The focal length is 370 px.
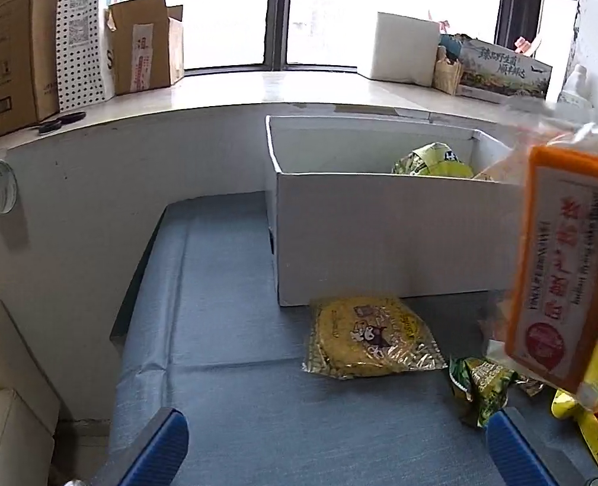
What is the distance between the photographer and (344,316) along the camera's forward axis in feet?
0.891

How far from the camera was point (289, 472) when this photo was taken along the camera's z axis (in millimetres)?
183

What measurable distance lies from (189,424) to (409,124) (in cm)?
41.5

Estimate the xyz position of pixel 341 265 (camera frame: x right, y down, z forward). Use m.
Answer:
(0.034, 0.018, 0.292)

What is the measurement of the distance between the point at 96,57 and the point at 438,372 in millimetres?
771

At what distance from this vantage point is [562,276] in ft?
0.446

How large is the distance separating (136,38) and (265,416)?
0.756 meters

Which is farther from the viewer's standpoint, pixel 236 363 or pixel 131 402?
pixel 236 363

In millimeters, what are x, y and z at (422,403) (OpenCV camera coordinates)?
(85, 110, 224)

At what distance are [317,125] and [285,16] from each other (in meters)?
0.639

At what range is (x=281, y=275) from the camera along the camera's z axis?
29.1cm

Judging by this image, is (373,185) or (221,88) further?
(221,88)

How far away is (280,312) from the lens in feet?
0.999

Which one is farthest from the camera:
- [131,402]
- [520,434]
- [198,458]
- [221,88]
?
[221,88]

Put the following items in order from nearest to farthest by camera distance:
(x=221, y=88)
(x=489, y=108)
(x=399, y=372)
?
(x=399, y=372) → (x=221, y=88) → (x=489, y=108)

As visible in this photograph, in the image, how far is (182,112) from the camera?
44.2 cm

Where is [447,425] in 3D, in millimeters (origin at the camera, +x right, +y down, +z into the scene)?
(98, 121, 207)

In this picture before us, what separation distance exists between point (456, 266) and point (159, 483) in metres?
0.297

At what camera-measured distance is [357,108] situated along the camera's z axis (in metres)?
0.476

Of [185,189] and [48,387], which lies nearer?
[185,189]

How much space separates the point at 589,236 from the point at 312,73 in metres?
0.844

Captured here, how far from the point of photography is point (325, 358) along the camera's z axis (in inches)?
9.57

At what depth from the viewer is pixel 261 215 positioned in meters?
0.458
